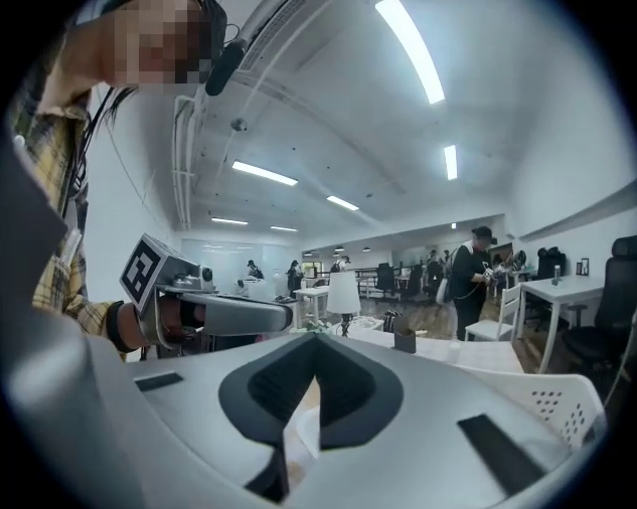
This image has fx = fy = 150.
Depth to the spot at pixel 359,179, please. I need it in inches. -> 142.8 in
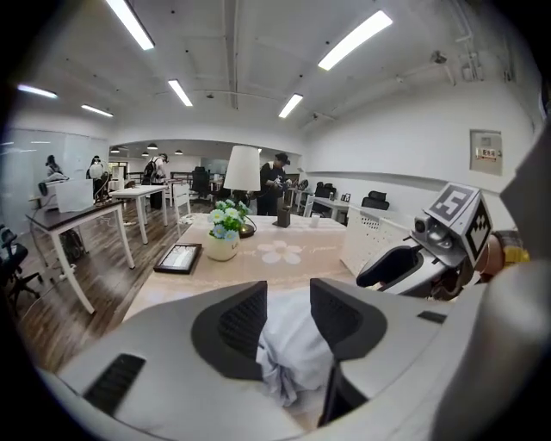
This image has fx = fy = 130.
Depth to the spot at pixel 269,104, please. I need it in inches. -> 121.8 in
